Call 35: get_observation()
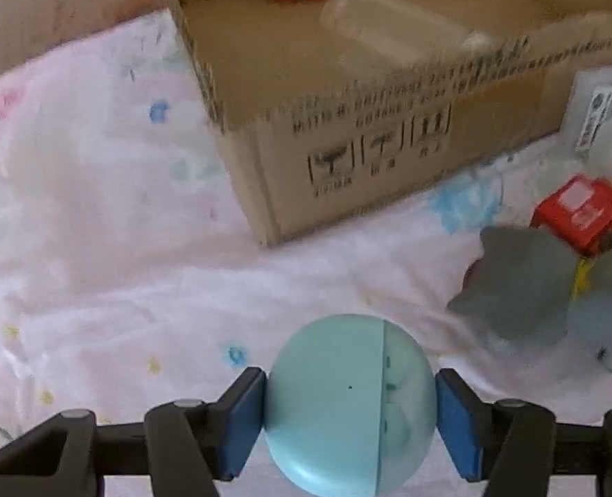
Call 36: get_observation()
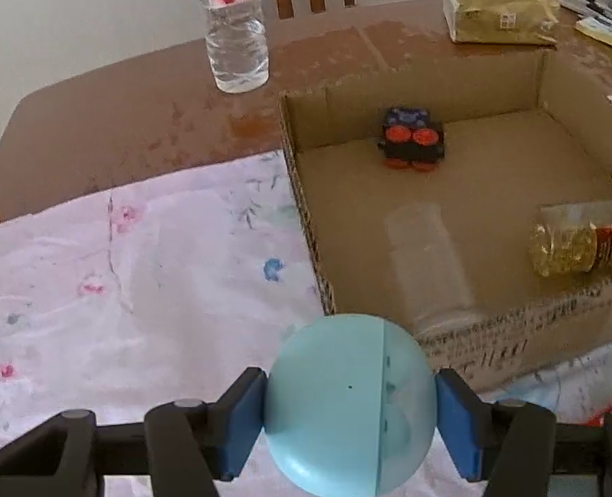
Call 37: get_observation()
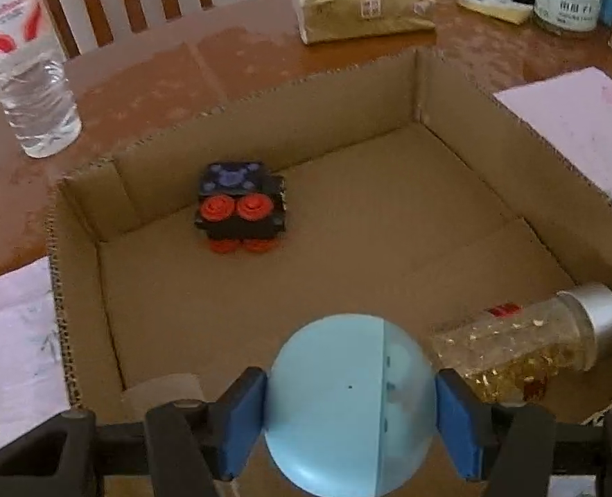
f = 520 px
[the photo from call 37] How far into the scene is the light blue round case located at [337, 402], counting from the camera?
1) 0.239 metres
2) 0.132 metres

2

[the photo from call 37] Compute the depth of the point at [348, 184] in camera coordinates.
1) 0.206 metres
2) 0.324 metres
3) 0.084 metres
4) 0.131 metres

2

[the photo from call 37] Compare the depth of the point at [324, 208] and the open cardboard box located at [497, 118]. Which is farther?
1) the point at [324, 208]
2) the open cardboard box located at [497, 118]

1

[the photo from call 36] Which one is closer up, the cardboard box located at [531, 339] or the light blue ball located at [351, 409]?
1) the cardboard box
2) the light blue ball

2

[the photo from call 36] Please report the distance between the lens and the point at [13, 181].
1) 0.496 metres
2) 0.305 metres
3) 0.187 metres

1

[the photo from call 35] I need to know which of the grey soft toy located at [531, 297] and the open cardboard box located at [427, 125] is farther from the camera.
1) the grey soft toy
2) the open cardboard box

2

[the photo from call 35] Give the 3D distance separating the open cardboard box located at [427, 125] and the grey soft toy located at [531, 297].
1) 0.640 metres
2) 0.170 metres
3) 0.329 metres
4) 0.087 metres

4

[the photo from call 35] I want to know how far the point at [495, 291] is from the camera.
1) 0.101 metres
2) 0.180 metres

2

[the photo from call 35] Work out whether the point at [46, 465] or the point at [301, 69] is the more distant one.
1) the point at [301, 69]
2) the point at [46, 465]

1

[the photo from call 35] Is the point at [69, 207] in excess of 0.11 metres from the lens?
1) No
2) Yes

2

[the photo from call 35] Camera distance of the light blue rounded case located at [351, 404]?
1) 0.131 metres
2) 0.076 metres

1

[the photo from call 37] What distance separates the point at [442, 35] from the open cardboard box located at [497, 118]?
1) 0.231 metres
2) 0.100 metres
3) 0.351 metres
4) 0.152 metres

1

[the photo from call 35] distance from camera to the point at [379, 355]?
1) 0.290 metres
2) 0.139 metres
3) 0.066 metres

2

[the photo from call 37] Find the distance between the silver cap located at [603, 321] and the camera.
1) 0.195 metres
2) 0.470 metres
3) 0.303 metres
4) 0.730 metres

1

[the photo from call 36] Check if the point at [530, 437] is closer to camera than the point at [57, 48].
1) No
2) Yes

2

